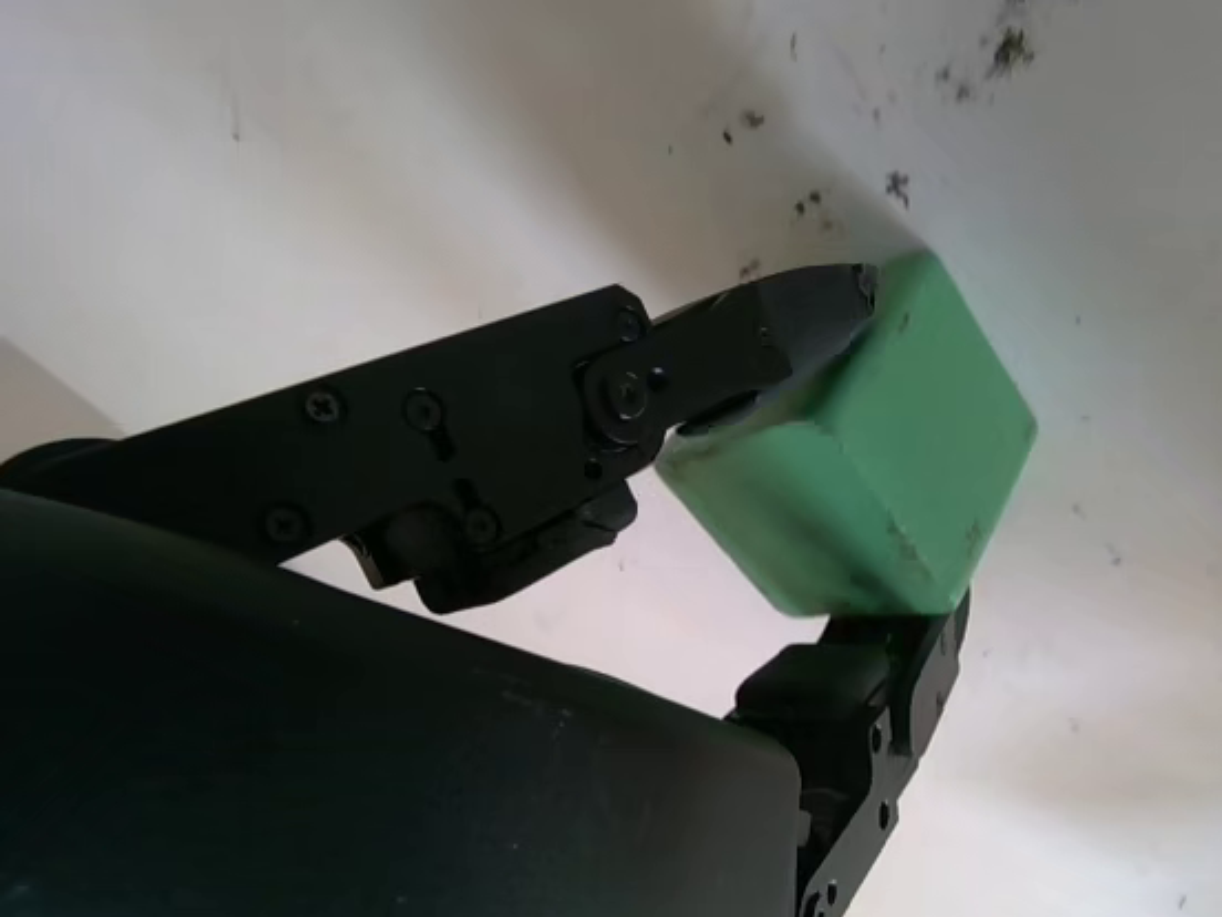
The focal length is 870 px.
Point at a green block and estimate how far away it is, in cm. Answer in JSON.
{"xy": [902, 441], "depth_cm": 13.9}
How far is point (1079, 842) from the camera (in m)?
0.30
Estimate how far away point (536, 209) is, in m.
0.20
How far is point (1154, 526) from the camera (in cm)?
18.3
